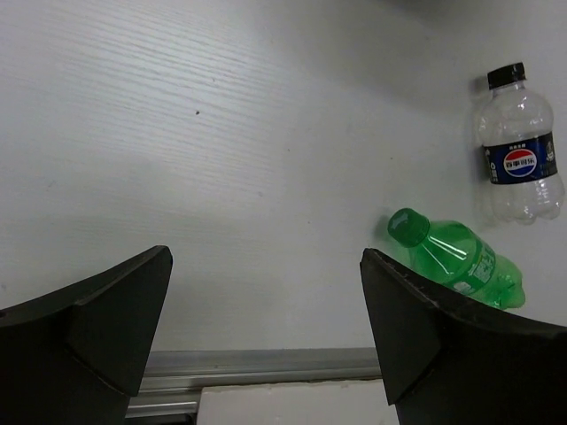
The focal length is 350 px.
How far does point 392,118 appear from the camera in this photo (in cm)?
31.8

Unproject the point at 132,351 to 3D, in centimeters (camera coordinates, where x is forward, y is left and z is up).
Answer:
(11.3, 4.7, -4.5)

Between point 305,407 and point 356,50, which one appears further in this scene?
point 305,407

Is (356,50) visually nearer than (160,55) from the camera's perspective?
No

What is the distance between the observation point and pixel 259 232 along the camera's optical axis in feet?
0.936

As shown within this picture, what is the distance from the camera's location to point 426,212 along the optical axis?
0.347 metres

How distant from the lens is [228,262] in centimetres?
27.9

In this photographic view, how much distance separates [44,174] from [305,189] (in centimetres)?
18.9

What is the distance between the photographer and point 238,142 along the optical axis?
10.61 inches

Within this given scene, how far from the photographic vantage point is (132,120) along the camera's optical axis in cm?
24.0

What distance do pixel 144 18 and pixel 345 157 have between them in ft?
0.608

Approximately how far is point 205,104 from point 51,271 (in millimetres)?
158

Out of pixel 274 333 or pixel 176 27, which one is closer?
pixel 176 27

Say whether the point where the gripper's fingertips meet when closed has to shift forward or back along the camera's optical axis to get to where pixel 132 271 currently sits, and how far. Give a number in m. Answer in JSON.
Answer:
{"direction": "back", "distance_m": 0.037}

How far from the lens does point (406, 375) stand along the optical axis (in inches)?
3.85

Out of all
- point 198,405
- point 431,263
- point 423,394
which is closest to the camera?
point 423,394

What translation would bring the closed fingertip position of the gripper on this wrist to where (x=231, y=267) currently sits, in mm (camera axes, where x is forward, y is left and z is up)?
(131, 31, -25)

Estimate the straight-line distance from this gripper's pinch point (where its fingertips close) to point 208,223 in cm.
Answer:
12.9

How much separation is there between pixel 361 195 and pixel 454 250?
0.092 meters

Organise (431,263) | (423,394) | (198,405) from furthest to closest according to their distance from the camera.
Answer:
(431,263) > (198,405) > (423,394)

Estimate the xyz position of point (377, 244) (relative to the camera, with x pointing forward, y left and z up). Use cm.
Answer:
(33.0, -9.6, -2.7)

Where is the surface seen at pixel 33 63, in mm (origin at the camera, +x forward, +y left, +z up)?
(216, 153, 96)

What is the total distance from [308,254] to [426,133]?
0.543ft

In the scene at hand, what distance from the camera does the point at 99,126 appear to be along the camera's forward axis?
23.3 cm

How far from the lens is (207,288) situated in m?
0.276

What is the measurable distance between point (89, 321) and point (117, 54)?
0.207 m

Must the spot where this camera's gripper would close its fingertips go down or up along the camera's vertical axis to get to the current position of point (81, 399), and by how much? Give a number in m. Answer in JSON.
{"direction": "down", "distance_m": 0.029}
